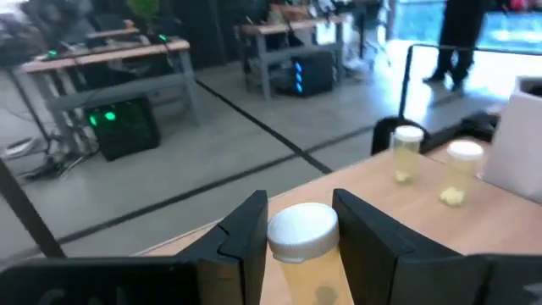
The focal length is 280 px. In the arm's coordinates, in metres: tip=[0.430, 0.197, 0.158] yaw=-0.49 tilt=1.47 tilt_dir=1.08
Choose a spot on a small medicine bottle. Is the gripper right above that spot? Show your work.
Small medicine bottle: pixel (302, 240)
Going straight down, the gripper lands at: (298, 203)
Offset right in the image: about -0.001 m
Offset up in the image: about -0.023 m
Image right, in the arm's axes = (cos(yaw), sin(yaw)) = (cos(-0.49), sin(-0.49)) = (0.882, -0.471)
Image up, in the arm's axes = (-sin(yaw), cos(yaw)) = (0.471, 0.882)
Move = offset right * image right + offset up * image up = -0.001 * (0.882, -0.471) + (-0.023) * (0.471, 0.882) = (-0.012, -0.020) m
Goal = tip + move = (0.430, 0.197) + (-0.012, -0.020) = (0.418, 0.177) m
Length of the move = sqrt((-0.012)^2 + (-0.020)^2) = 0.023 m
Lined up (within 0.02 m)? 0.023 >= 0.02, so no
